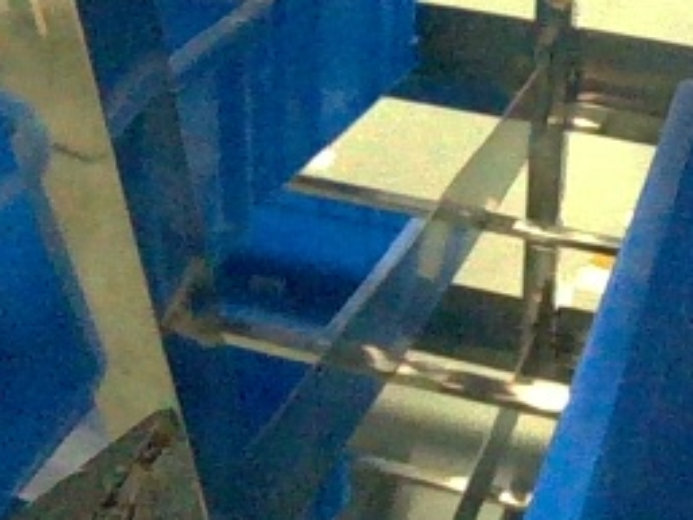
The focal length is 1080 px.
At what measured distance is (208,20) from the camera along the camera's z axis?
29.29 inches

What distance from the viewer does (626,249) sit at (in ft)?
1.54

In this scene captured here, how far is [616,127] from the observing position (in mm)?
1103

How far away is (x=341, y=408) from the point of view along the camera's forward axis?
2.162 ft

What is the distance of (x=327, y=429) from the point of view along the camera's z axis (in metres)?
0.64

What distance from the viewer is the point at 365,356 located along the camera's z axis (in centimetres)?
68.9

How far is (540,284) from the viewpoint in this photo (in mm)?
1269

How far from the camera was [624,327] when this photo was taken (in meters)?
0.42
